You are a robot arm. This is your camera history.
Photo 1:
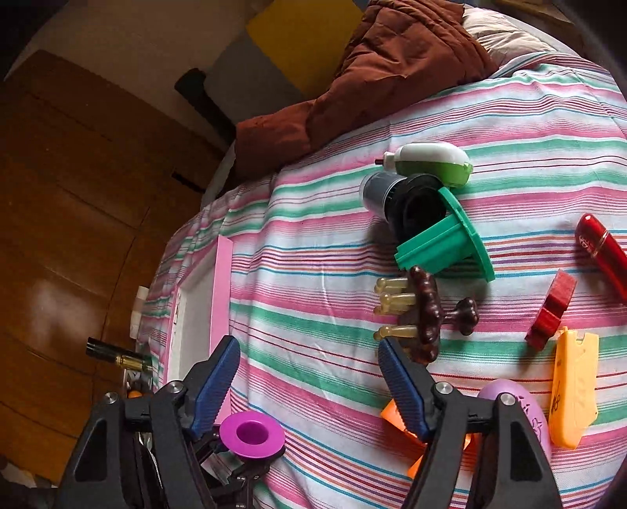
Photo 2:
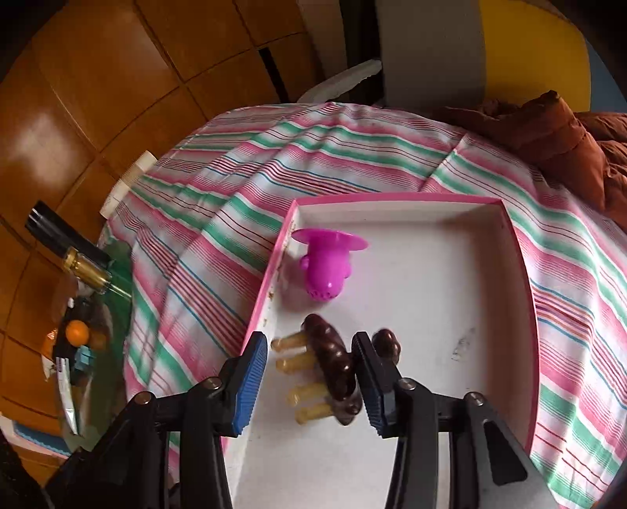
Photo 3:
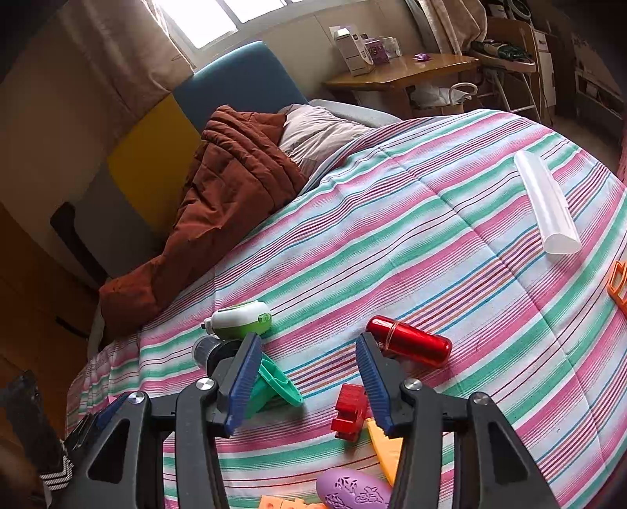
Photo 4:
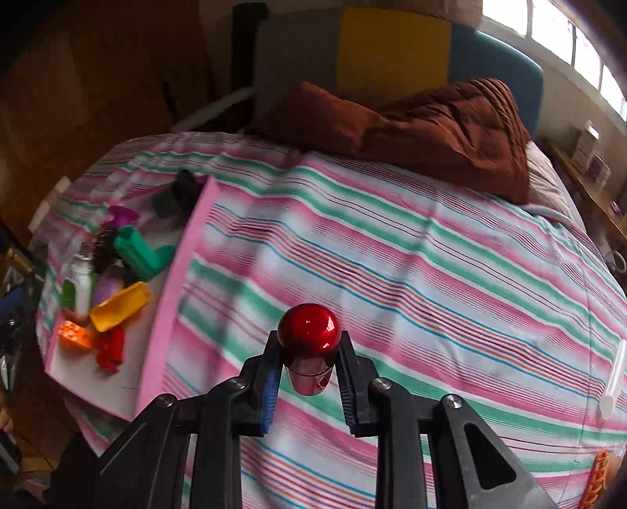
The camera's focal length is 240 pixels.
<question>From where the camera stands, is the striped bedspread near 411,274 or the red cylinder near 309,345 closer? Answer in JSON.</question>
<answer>{"result": "red cylinder"}</answer>
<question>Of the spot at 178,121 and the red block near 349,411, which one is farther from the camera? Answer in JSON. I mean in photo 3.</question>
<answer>{"result": "spot at 178,121"}</answer>
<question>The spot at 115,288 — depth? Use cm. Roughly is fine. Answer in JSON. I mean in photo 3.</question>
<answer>{"result_cm": 34}</answer>
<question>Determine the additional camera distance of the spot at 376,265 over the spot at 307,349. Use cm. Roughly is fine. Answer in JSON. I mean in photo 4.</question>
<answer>{"result_cm": 13}</answer>
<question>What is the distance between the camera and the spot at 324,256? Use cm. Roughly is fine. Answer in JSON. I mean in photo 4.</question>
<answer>{"result_cm": 24}</answer>
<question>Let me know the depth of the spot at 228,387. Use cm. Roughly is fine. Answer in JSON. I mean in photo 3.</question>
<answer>{"result_cm": 7}</answer>
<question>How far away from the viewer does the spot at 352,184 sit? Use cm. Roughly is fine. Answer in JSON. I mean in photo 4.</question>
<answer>{"result_cm": 30}</answer>
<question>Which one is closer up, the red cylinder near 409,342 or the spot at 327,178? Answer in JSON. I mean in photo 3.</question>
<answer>{"result": "red cylinder near 409,342"}</answer>
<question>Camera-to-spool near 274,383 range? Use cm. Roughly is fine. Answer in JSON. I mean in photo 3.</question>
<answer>{"result_cm": 17}</answer>
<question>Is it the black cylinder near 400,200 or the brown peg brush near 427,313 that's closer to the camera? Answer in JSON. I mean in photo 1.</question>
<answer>{"result": "brown peg brush"}</answer>
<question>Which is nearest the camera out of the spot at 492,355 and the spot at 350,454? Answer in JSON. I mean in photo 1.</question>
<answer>{"result": "spot at 492,355"}</answer>
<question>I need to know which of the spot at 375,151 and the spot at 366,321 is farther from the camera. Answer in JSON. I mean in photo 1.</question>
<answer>{"result": "spot at 375,151"}</answer>
